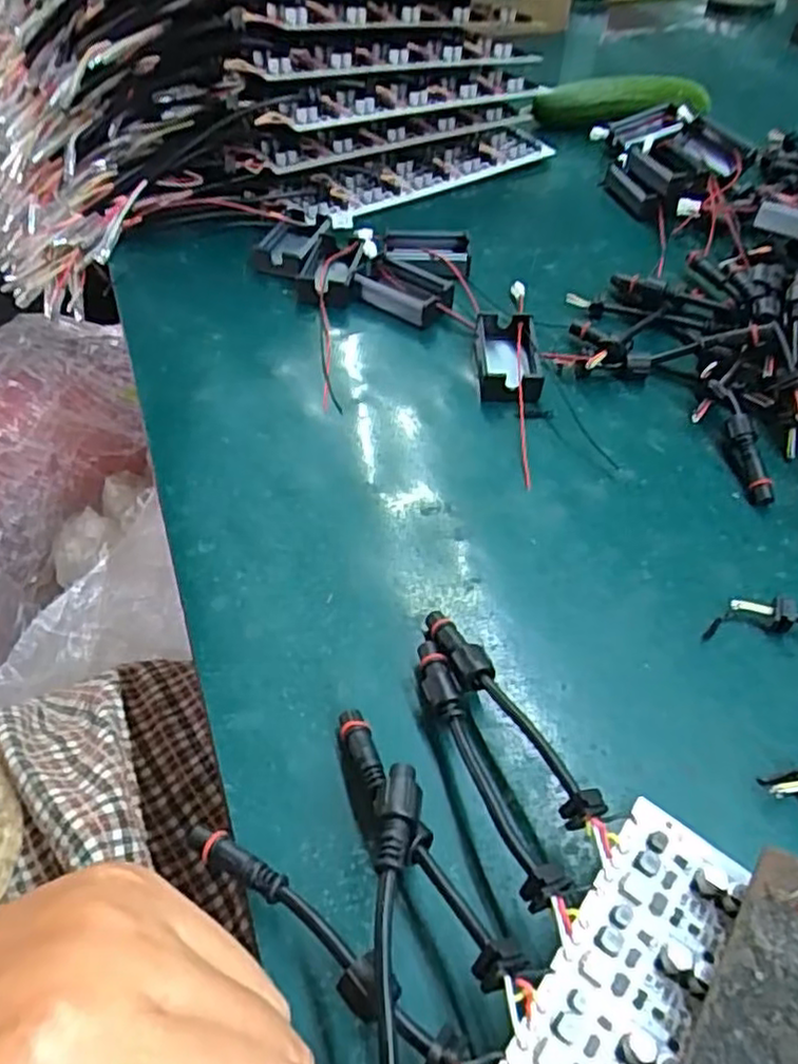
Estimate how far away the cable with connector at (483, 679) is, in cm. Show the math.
Opposite edges: (434, 610), (590, 818)
True size ≈ 8.6 cm
Size in the image = √((590 − 434)² + (818 − 610)²) = 260 px
Focal length ≈ 730 px
Distance from the camera = focal length × true size / size in the image = 730 × 8.6 / 260 = 24.1 cm
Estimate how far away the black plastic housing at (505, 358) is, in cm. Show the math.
Opposite edges: (514, 314), (514, 402)
True size ≈ 4.6 cm
Size in the image = 402 − 314 = 88 px
Distance from the camera = focal length × true size / size in the image = 730 × 4.6 / 88 = 38.2 cm
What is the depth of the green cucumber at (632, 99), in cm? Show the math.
Opposite edges: (531, 112), (706, 90)
True size ≈ 13.7 cm
Size in the image = √((706 − 531)² + (112 − 90)²) = 176 px
Distance from the camera = focal length × true size / size in the image = 730 × 13.7 / 176 = 56.8 cm
